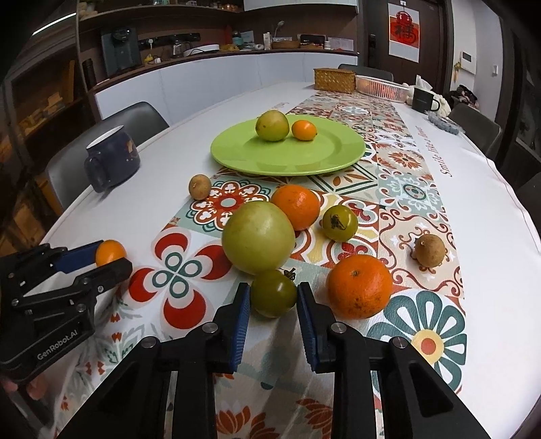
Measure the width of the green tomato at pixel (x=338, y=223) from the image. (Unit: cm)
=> 3 centimetres
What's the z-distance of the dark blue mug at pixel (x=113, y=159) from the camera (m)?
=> 0.24 metres
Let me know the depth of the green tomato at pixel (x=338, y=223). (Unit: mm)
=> 151 millimetres
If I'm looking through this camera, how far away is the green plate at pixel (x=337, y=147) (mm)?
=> 271 millimetres
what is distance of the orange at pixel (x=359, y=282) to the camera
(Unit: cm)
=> 11 centimetres
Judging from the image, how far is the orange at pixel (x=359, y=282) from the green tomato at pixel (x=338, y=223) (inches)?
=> 2 inches
